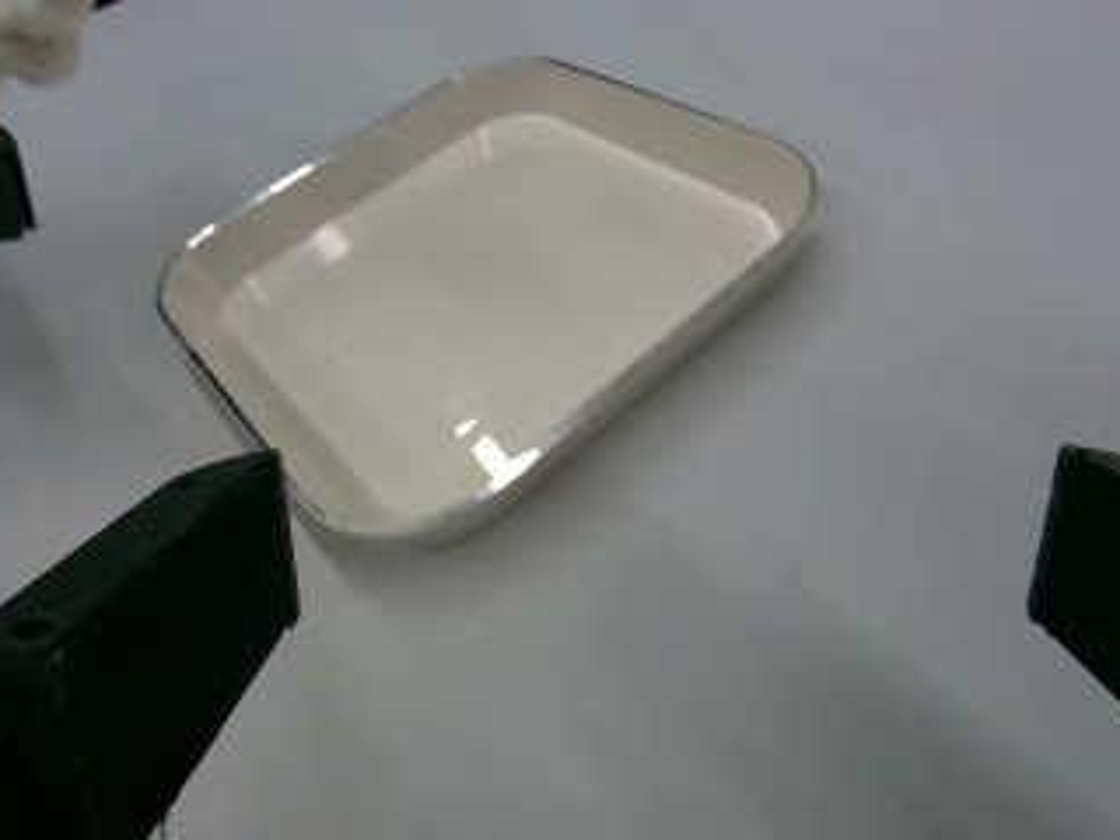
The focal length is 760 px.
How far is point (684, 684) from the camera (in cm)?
13.8
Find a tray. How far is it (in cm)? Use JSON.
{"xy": [439, 302], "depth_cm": 21.5}
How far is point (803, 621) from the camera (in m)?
0.140
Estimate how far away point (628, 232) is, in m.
0.217
